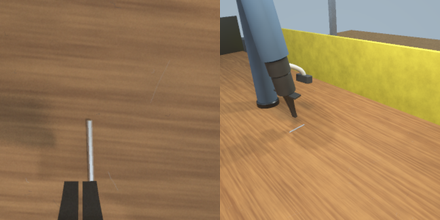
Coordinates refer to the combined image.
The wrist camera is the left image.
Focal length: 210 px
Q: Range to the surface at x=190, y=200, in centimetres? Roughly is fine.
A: 16
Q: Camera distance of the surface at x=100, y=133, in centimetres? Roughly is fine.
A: 14
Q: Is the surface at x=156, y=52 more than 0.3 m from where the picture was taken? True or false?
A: False
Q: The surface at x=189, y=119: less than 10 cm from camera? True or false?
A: False
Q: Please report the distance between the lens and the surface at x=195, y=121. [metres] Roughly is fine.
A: 0.15
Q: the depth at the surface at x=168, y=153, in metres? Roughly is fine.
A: 0.15
